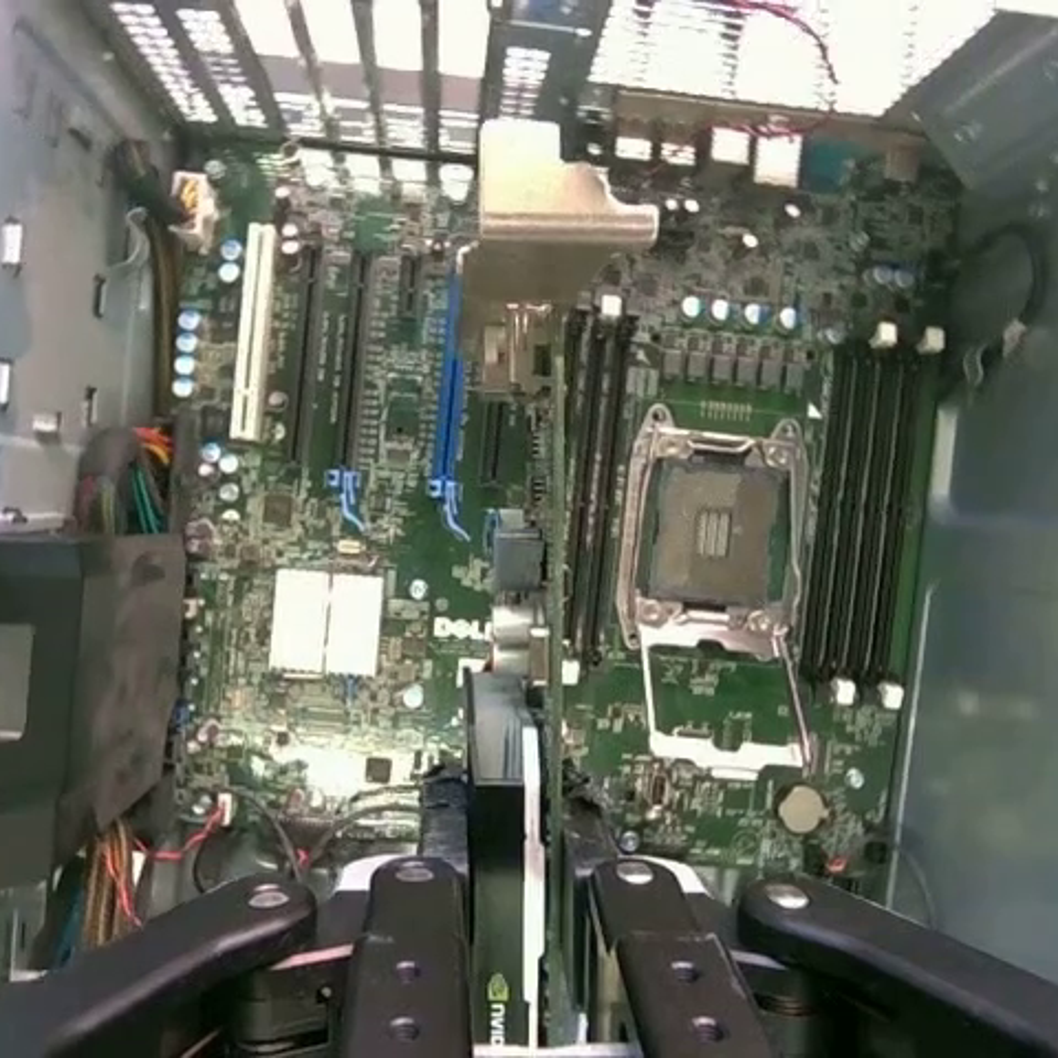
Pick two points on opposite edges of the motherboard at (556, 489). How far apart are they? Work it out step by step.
Physical span ~ 30.3 cm
Edge pixels: (202, 451), (921, 530)
Apparent span = sqrt((921 - 202)**2 + (530 - 451)**2) = 723 px
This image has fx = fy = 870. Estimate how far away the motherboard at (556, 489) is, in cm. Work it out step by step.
Depth = focal length * physical span / apparent span = 870 * 30.3 / 723 = 36.5 cm
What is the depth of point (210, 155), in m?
0.35
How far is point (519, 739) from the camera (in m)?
0.14
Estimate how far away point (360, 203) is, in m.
0.36
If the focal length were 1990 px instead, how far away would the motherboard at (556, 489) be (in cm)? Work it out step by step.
Depth = focal length * physical span / apparent span = 1990 * 30.3 / 723 = 83.4 cm
